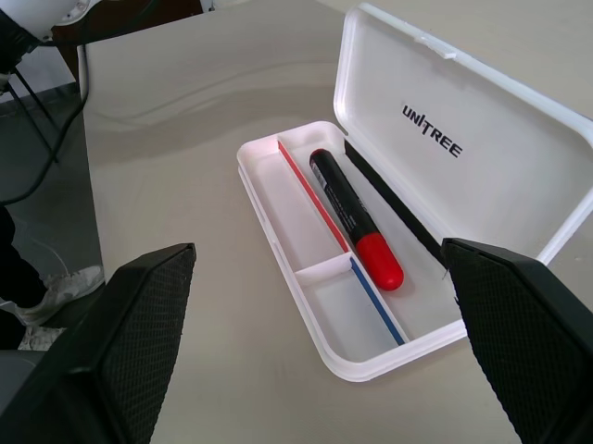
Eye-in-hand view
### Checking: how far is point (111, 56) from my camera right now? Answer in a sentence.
Point (111, 56) sits 0.478 metres from the camera.

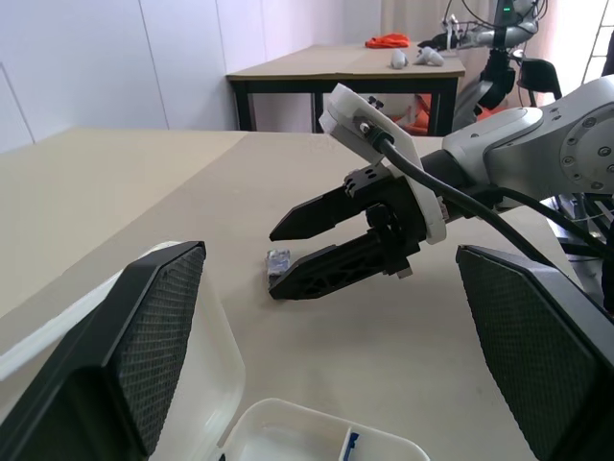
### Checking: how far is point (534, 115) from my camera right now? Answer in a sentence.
Point (534, 115) sits 0.226 metres from the camera.

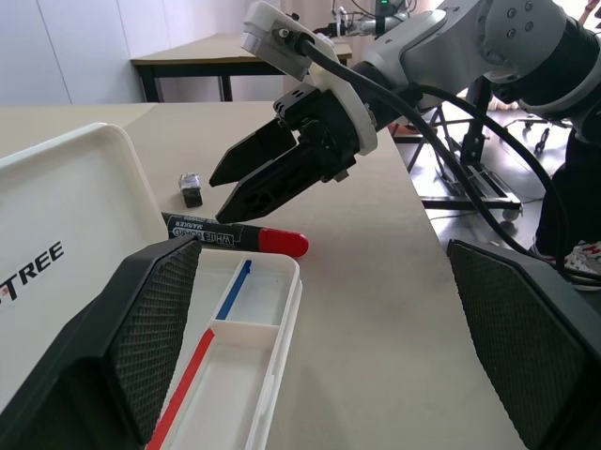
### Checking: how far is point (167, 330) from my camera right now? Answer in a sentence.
Point (167, 330) sits 0.078 metres from the camera.

